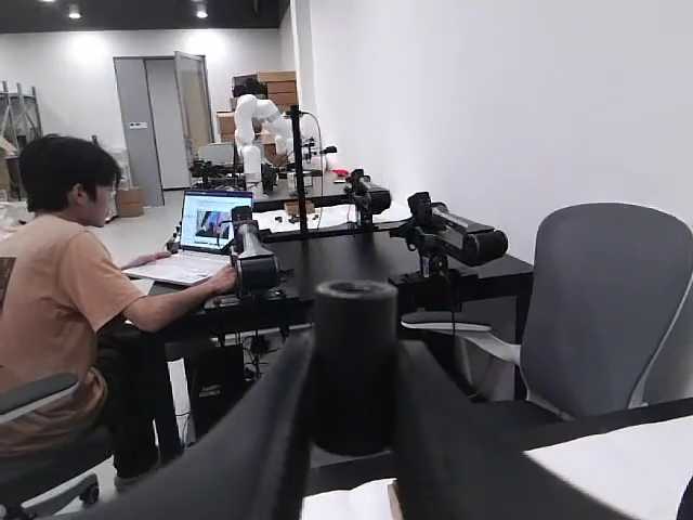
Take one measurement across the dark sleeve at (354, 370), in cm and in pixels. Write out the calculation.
True size ≈ 3.6 cm
Endpoints: (353, 455), (356, 281)
Size in the image = √((356 − 353)² + (455 − 281)²) = 174 px
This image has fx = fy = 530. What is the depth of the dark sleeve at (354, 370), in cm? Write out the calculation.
Depth = focal length × true size / size in the image = 530 × 3.6 / 174 = 11.0 cm
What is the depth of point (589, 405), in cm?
117.7
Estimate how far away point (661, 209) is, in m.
1.120
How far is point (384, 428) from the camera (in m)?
0.112
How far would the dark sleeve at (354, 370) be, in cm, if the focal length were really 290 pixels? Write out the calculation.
Depth = focal length × true size / size in the image = 290 × 3.6 / 174 = 6.0 cm
